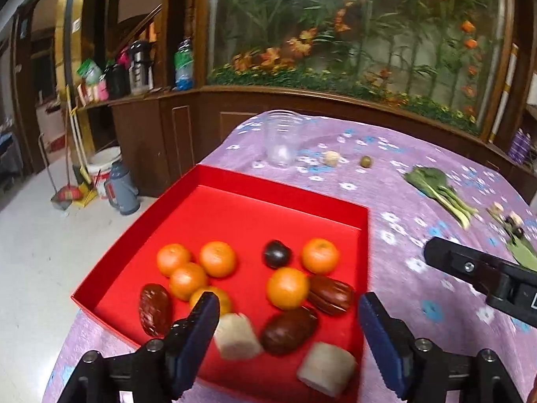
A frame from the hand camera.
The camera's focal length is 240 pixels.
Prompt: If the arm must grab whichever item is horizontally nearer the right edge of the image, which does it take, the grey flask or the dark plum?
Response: the dark plum

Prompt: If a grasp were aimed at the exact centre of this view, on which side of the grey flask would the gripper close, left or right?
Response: right

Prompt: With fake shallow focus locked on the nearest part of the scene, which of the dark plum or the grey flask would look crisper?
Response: the dark plum

